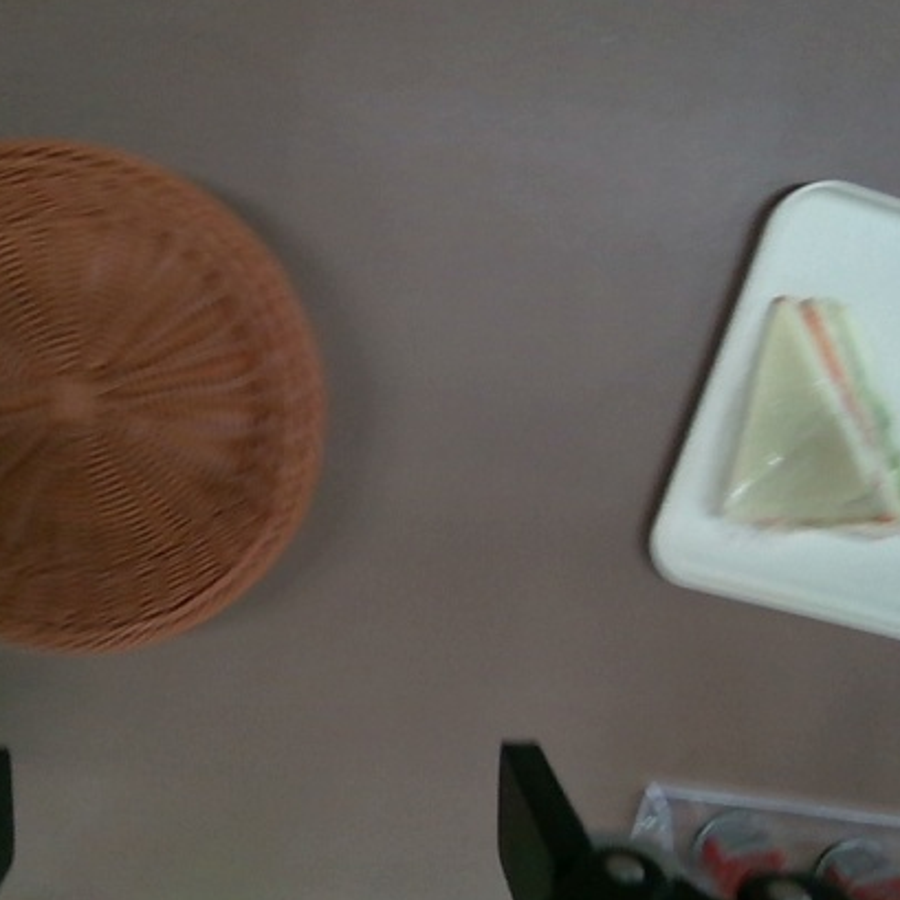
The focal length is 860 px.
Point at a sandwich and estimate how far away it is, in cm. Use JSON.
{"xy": [817, 423], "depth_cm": 54.3}
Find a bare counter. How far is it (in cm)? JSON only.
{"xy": [483, 148], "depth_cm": 50.5}
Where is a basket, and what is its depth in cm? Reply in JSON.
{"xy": [56, 390], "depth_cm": 51.0}
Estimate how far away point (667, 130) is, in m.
0.505
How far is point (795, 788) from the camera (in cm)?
60.7
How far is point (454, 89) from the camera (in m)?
0.497
